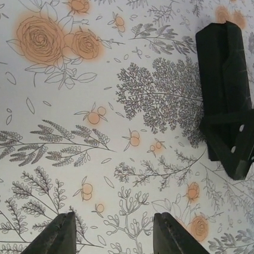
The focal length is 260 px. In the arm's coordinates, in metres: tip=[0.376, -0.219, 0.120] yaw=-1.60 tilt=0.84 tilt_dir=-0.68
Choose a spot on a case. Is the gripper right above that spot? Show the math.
Case: pixel (224, 80)
Going straight down, the gripper lands at: (29, 207)
Error right in the picture ~ 0.200 m
Error up in the picture ~ 0.127 m
Picture right, in the arm's axes = (cos(yaw), sin(yaw)) = (cos(-1.60), sin(-1.60)) = (-0.029, -1.000)
Picture up, in the arm's axes = (-sin(yaw), cos(yaw)) = (1.000, -0.029)
Move = error right * picture right + error up * picture up = 0.200 * (-0.029, -1.000) + 0.127 * (1.000, -0.029) = (0.121, -0.204) m
Target = tip + move = (0.376, -0.219) + (0.121, -0.204) = (0.497, -0.423) m
Length of the move = sqrt(0.121**2 + (-0.204)**2) = 0.237 m
Lined up (within 0.02 m)? 0.237 >= 0.02, so no
